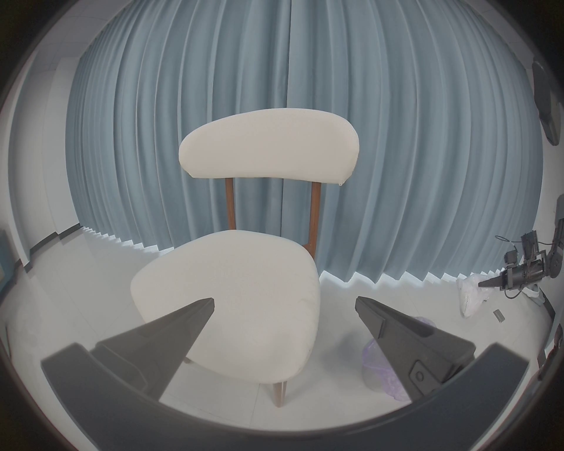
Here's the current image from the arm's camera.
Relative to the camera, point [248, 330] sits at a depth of 19.7 centimeters.
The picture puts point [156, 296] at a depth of 22.3 centimeters.
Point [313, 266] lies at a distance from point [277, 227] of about 41.9 centimeters.
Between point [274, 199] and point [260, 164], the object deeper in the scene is point [274, 199].
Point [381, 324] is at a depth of 6.2 centimeters.
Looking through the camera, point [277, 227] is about 75.5 centimeters away.
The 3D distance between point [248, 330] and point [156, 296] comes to 19.5 centimeters.
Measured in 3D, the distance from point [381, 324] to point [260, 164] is 41.6 centimeters.
